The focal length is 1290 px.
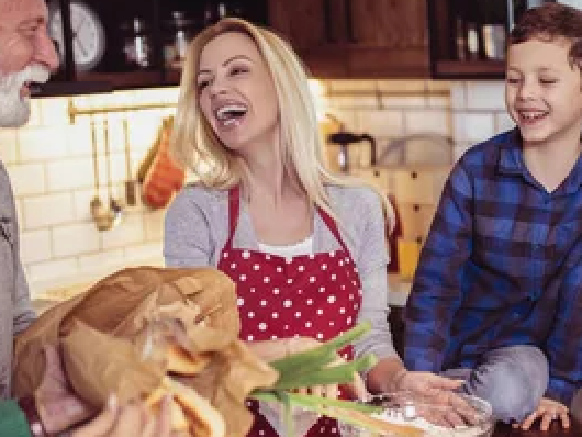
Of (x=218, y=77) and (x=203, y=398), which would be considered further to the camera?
(x=218, y=77)

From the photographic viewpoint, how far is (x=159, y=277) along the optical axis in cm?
210

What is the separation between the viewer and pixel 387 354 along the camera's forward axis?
8.26 ft

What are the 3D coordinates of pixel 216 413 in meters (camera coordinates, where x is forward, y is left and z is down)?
(1.60, 0.09, 0.24)

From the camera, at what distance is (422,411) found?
2.14 meters

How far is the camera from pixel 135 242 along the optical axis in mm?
4885

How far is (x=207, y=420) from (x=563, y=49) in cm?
137

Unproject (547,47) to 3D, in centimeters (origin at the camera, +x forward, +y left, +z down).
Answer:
(263, -53, -35)

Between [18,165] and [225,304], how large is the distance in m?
2.53

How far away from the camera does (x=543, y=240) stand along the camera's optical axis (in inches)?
104

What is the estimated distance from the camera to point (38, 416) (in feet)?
5.92

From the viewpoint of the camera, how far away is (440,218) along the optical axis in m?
2.77

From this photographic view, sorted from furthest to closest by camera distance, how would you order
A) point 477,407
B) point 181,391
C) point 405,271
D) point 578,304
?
point 405,271 → point 578,304 → point 477,407 → point 181,391

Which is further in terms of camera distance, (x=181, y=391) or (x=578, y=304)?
(x=578, y=304)

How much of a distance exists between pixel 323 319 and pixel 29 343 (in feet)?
2.34

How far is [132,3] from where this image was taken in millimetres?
4890

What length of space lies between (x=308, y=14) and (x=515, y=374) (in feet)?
9.66

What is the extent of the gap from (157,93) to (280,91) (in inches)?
87.5

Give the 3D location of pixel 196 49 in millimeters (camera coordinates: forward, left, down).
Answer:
(2797, 202, -364)

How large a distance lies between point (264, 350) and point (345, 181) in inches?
30.8

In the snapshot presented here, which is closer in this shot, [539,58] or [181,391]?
[181,391]

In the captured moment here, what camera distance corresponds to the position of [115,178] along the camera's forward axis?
4814mm

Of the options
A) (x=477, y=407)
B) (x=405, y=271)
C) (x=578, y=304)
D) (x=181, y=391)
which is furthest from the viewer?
(x=405, y=271)
